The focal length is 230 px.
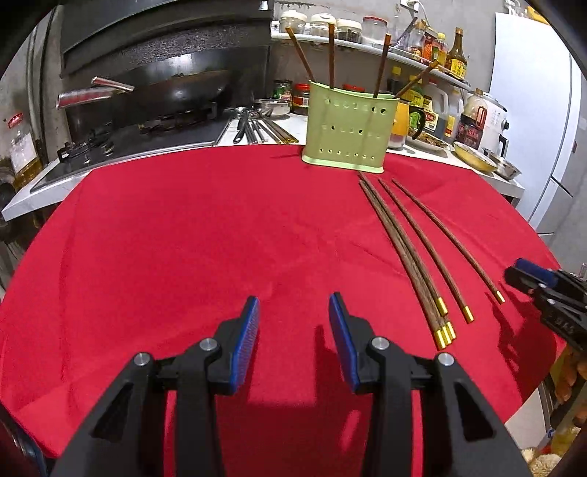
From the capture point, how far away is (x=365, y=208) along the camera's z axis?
0.861ft

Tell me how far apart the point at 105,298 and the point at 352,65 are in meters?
0.923

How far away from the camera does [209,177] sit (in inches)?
11.73

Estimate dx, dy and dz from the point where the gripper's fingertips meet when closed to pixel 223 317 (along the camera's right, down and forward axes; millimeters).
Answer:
(-49, 16, 21)

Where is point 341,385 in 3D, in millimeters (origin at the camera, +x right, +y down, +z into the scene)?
(31, 87, 121)

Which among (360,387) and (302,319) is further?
(302,319)

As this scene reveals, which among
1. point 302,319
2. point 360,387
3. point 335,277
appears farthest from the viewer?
point 335,277

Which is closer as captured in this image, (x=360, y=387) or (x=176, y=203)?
(x=360, y=387)

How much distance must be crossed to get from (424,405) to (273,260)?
159 mm

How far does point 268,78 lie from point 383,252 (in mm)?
747

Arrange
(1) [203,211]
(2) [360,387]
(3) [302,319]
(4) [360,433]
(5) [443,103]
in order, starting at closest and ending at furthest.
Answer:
(2) [360,387] < (4) [360,433] < (3) [302,319] < (1) [203,211] < (5) [443,103]

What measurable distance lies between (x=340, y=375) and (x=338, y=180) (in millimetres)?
260

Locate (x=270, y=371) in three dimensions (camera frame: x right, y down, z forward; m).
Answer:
(-0.014, 0.077, 0.126)

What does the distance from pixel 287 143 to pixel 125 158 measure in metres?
0.362

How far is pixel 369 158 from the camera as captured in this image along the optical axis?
13.07 inches

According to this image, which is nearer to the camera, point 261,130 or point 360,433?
point 360,433

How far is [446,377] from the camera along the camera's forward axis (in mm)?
54

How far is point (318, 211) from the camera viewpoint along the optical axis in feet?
0.821

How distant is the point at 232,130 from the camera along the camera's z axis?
1.635ft

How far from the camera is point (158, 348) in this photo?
0.127 m

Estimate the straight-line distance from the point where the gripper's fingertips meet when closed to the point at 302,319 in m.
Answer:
0.030

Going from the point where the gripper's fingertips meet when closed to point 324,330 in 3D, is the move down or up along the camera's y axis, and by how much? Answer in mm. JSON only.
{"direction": "down", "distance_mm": 23}

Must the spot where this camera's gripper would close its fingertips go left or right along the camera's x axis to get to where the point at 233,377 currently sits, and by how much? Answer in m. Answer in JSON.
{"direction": "left", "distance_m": 0.019}

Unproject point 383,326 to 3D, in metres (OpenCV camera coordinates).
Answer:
(0.068, 0.059, 0.153)

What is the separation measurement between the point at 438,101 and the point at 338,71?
1.384 ft

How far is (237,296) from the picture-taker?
165 mm

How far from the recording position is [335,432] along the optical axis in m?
0.098
